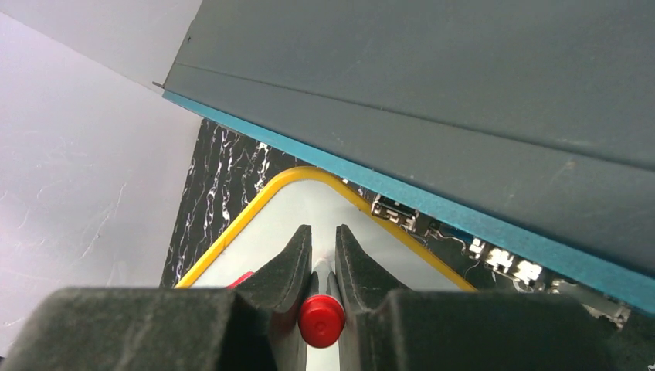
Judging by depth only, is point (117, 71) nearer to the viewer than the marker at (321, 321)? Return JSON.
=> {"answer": false}
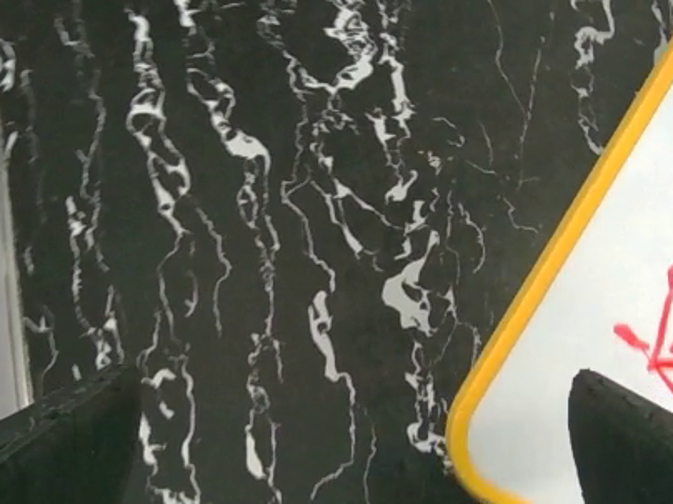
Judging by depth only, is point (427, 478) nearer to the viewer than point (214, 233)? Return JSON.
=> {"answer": true}
